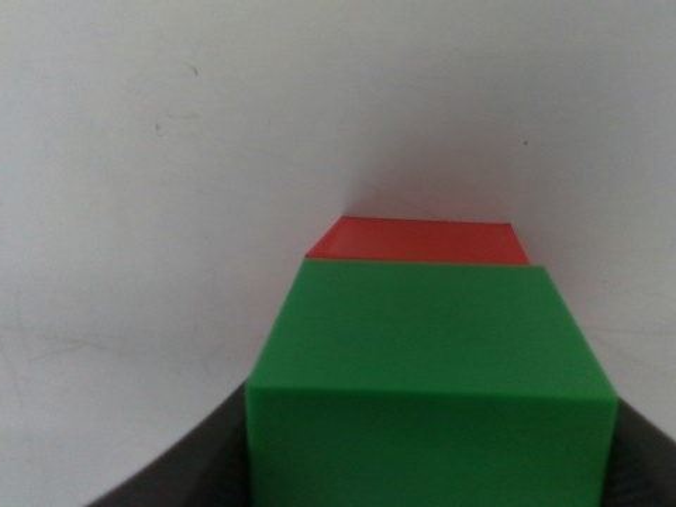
(1) Let me know the depth of the red cube @ (418, 244).
A. 159 millimeters
B. 86 millimeters
Solution: A.
(2) Depth to the green cube @ (433, 368), please.
A. 193 millimeters
B. 92 millimeters
Solution: B.
(3) what's the gap in depth from point (590, 396) to point (157, 162)
A. 99 millimeters
B. 199 millimeters
C. 25 millimeters
D. 49 millimeters
Solution: A.
(4) I want to know how far point (571, 299) is from the camera.
A. 180 millimeters
B. 101 millimeters
Solution: A.
(5) how far between the red cube @ (418, 244) and the green cube @ (433, 368)
A. 125 millimeters
B. 70 millimeters
Solution: B.
(6) What's the camera's distance to point (652, 100)?
A. 162 millimeters
B. 337 millimeters
Solution: A.
